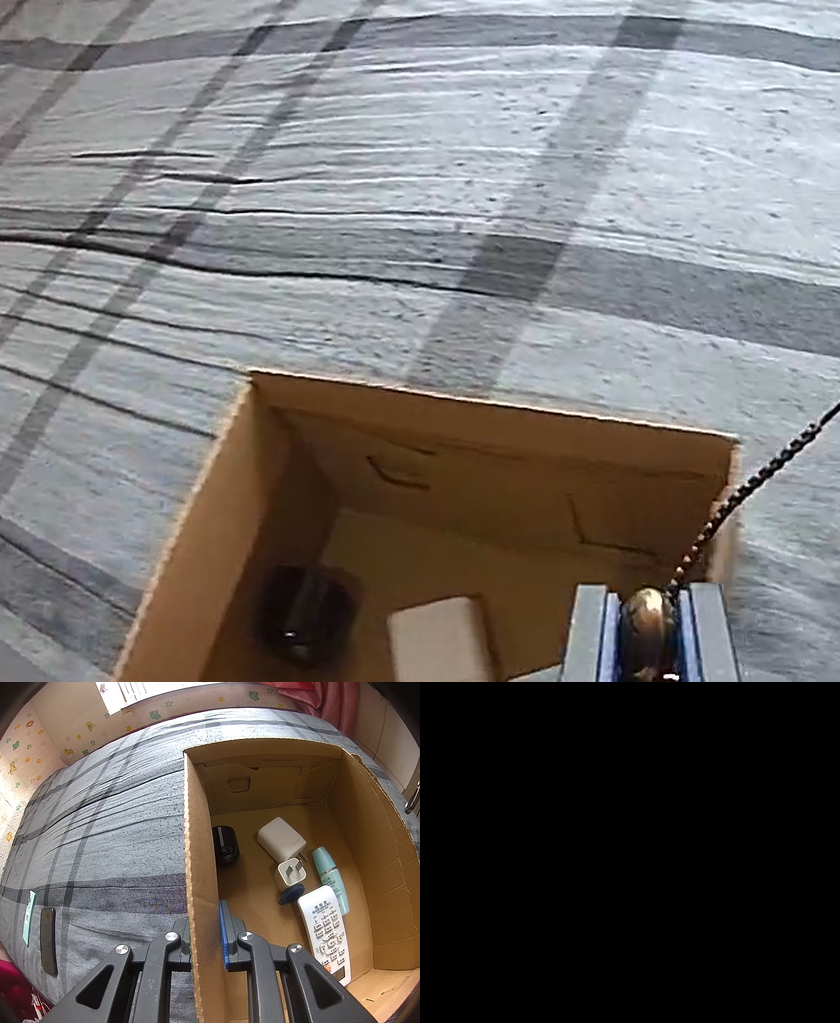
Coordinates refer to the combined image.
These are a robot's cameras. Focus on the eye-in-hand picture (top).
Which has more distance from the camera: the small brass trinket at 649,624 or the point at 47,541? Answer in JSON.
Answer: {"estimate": "point at 47,541"}
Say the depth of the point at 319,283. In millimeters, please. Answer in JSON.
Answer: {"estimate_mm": 558}
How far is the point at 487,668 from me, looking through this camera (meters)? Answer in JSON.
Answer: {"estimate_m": 0.328}
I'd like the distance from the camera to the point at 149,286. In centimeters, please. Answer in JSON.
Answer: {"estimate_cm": 62.0}
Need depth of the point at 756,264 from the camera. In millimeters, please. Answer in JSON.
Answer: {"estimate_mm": 461}
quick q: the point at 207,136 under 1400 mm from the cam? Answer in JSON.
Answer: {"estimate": true}
